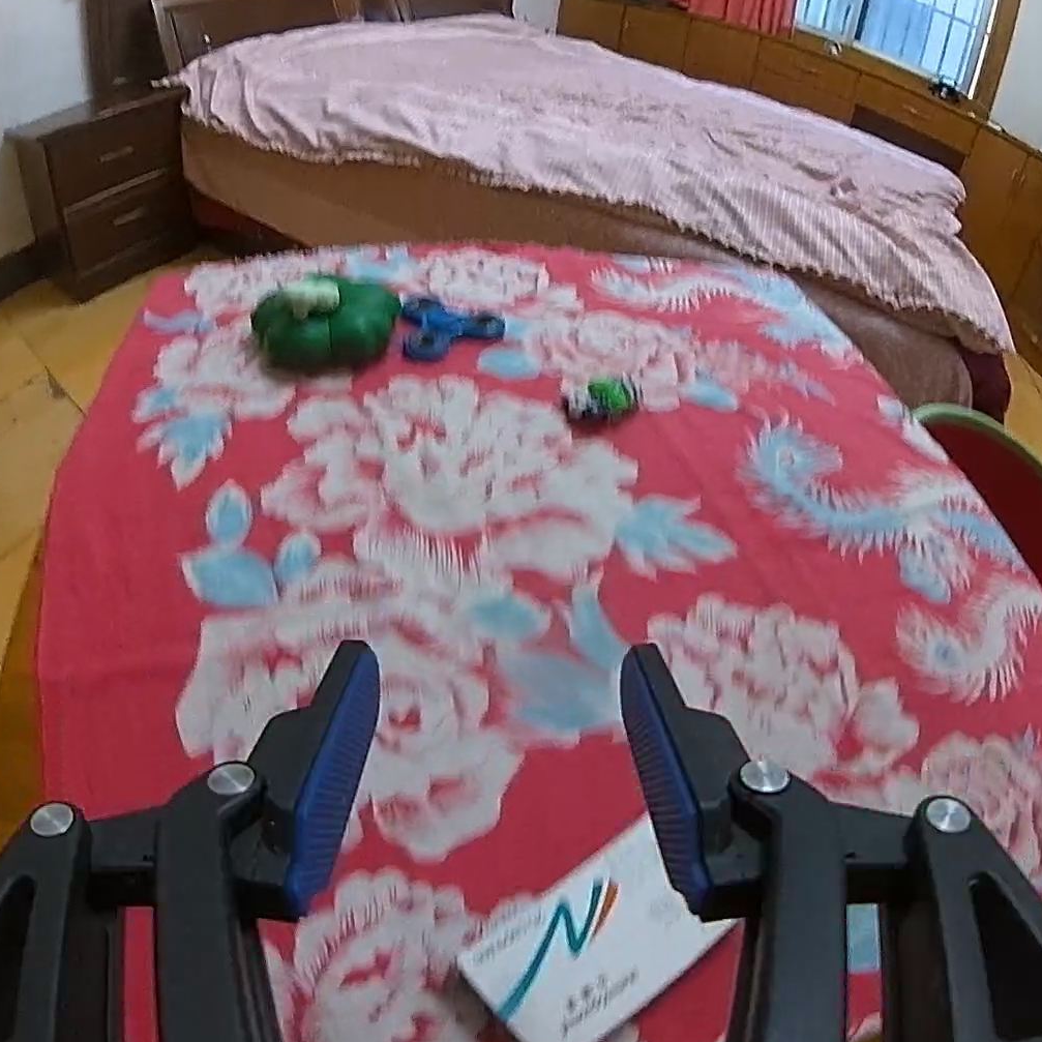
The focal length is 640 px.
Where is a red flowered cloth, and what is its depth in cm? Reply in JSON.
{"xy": [823, 583], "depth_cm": 29.0}
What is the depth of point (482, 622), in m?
0.26
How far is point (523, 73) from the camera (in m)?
1.57
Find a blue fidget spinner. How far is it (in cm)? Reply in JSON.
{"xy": [443, 325], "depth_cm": 39.9}
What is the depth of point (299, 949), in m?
0.16
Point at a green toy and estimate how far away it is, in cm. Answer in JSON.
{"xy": [310, 325], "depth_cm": 35.4}
